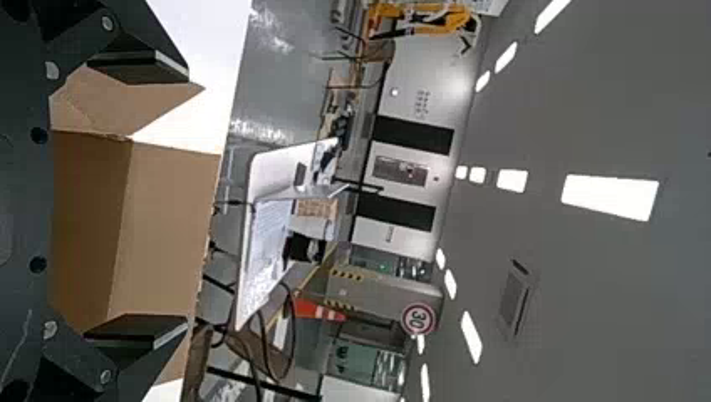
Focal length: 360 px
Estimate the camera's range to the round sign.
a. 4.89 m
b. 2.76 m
a.
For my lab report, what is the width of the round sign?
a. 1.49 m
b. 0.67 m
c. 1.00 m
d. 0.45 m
d.
